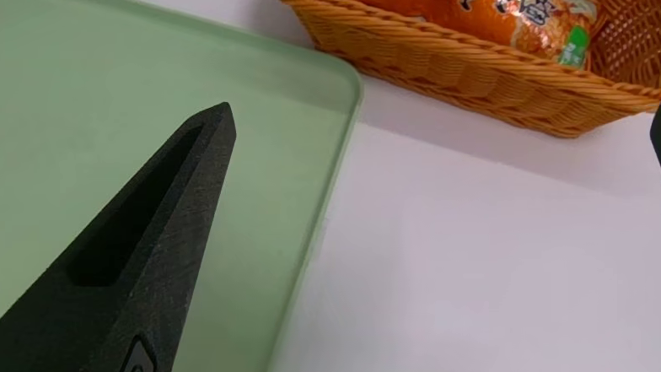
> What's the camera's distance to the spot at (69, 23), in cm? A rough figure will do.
42 centimetres.
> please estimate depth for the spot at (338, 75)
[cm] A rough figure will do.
41 centimetres.
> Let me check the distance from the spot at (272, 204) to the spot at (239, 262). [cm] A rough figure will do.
4 centimetres.
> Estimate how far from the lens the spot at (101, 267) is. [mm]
84 millimetres.
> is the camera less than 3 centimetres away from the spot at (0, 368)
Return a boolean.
False
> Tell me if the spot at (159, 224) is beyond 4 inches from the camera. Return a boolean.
False
